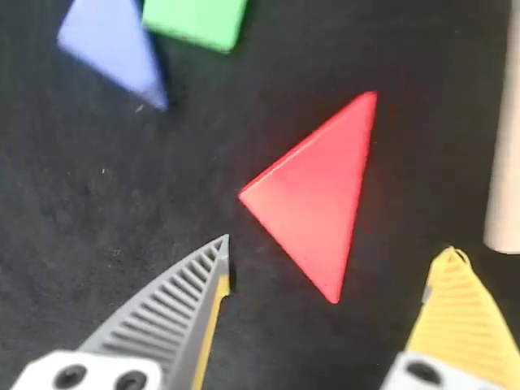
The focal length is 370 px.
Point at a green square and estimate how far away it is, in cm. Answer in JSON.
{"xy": [208, 23], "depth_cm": 13.5}
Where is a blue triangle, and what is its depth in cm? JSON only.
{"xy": [101, 32], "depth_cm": 13.7}
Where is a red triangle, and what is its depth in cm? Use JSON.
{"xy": [304, 198], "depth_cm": 15.9}
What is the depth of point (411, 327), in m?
0.18
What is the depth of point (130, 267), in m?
0.17
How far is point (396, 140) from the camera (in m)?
0.15
